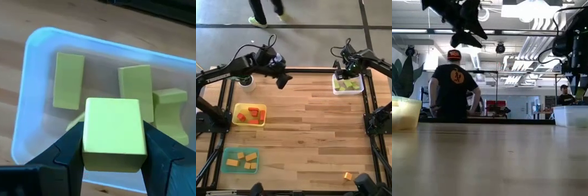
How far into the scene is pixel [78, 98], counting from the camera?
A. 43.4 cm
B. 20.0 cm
B. 20.0 cm
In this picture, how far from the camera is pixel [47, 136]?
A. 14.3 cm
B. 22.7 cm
B. 22.7 cm
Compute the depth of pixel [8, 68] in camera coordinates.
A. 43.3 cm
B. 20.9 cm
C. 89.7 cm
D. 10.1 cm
B. 20.9 cm
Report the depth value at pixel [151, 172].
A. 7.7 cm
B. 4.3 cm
A. 7.7 cm
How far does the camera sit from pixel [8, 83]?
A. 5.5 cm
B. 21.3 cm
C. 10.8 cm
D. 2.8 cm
B. 21.3 cm
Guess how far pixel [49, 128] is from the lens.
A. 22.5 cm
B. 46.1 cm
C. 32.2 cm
A. 22.5 cm
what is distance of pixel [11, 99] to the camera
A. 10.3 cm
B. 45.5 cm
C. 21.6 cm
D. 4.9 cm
C. 21.6 cm
